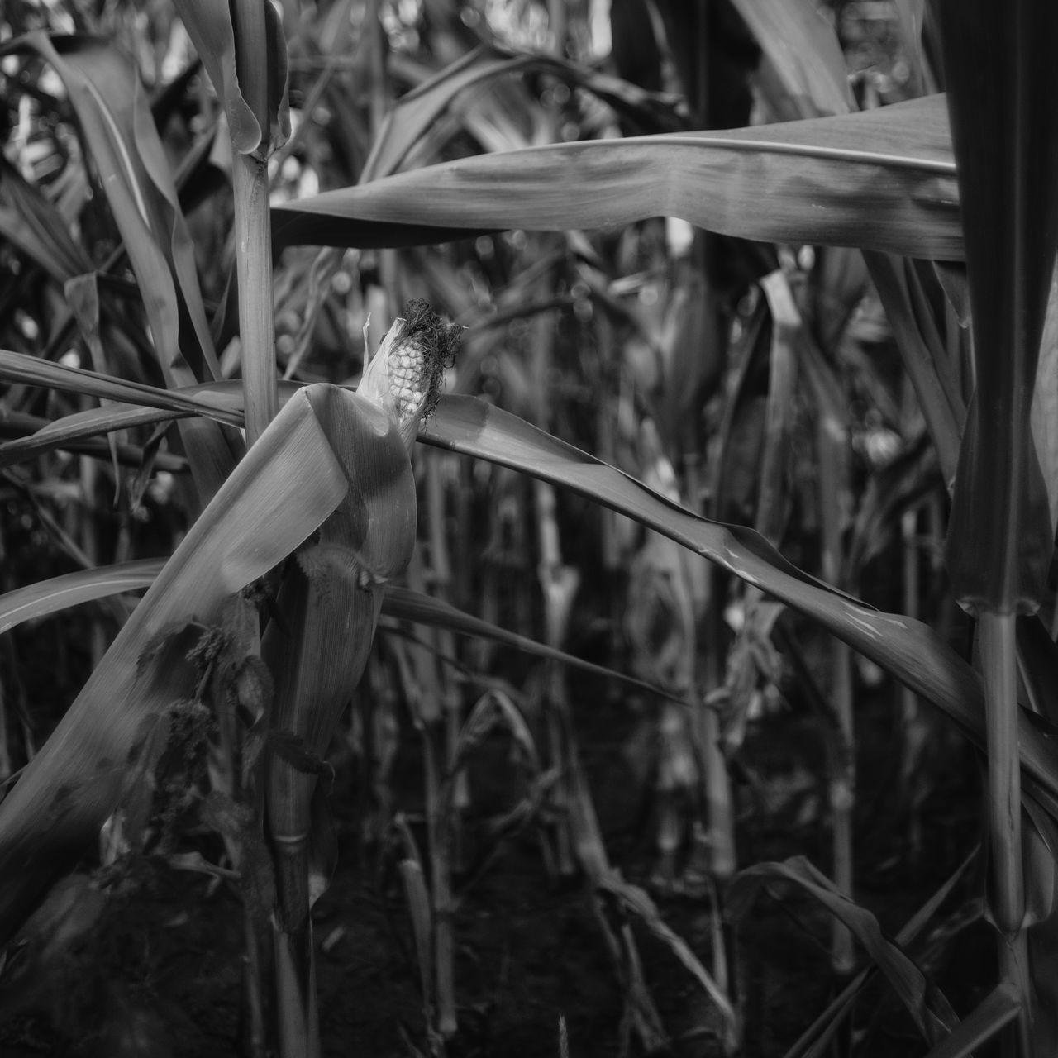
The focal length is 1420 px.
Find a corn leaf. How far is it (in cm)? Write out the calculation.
Pixel: (675, 181)
Edges: (273, 212), (950, 170)
Size in the image = sqrt((950 - 273)**2 + (212 - 170)**2) = 678 px
Actual size ~ 39.5 cm
Distance = focal length * actual size / size in the image = 1420 * 39.5 / 678 = 82.7 cm
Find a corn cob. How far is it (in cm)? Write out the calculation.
Pixel: (411, 366)
Edges: (404, 442), (429, 305)
Size in the image = sqrt((429 - 404)**2 + (442 - 305)**2) = 139 px
Actual size ~ 7.4 cm
Distance = focal length * actual size / size in the image = 1420 * 7.4 / 139 = 75.6 cm
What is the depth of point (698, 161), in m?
0.830
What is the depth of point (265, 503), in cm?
70.5
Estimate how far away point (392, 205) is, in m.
0.826
